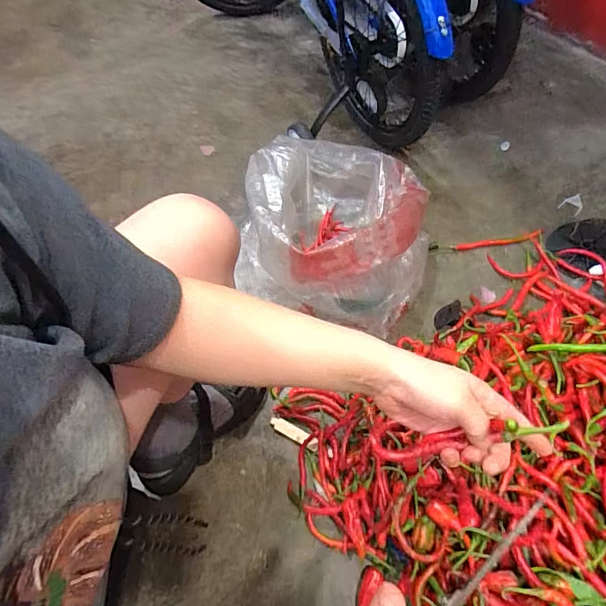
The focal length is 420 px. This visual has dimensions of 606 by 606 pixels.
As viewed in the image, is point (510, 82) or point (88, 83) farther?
point (88, 83)

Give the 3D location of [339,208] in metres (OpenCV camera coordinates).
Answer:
(0.082, -0.209, 0.928)

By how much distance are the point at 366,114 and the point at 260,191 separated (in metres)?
0.477

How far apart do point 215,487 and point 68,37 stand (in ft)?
4.998

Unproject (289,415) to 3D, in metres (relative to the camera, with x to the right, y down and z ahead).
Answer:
(-0.022, 0.189, 0.721)

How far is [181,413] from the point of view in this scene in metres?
0.589

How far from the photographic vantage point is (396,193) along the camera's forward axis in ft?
2.542

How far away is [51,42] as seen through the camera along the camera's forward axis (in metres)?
1.454

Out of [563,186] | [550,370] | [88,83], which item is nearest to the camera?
[550,370]

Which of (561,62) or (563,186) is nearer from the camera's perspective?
(563,186)

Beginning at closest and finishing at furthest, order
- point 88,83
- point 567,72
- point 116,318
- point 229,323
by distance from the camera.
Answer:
point 116,318 → point 229,323 → point 567,72 → point 88,83

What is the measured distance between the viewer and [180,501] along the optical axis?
0.685 metres

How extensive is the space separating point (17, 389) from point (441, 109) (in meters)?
1.153

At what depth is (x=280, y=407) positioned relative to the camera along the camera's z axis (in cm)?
72.9

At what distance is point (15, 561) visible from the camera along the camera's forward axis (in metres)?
0.188

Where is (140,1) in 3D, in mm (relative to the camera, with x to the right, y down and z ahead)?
(-587, -1099, 1533)

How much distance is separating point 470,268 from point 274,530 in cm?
59.5

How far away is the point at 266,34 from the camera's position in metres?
1.328

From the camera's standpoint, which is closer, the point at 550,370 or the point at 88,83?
the point at 550,370

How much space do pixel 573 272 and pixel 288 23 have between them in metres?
1.231

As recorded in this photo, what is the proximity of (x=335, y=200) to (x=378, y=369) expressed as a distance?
25.42 inches

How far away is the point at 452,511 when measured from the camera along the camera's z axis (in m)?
0.517

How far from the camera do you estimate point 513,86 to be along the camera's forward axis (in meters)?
1.119
